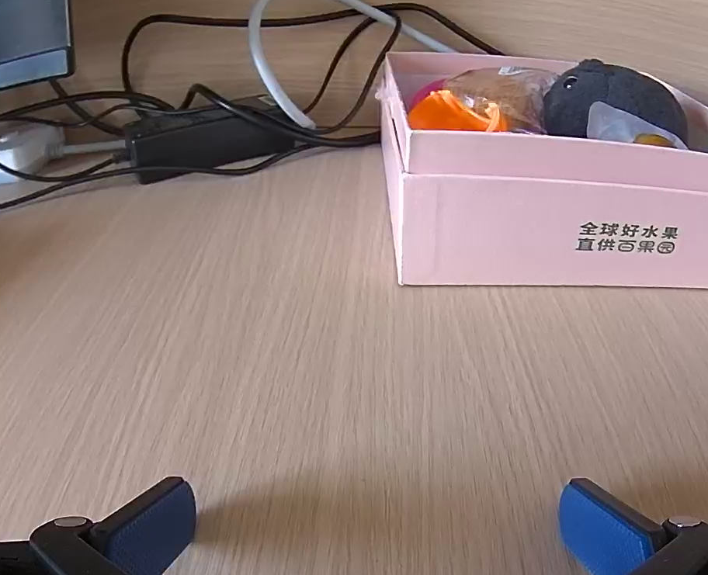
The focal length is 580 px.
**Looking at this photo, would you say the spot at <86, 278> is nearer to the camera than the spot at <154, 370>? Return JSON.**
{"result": false}

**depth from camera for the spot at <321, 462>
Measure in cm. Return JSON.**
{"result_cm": 16.3}

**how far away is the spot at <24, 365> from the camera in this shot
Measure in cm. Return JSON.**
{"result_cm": 20.5}

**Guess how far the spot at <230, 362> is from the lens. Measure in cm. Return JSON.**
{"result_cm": 20.3}

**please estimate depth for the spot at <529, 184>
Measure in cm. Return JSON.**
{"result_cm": 21.8}

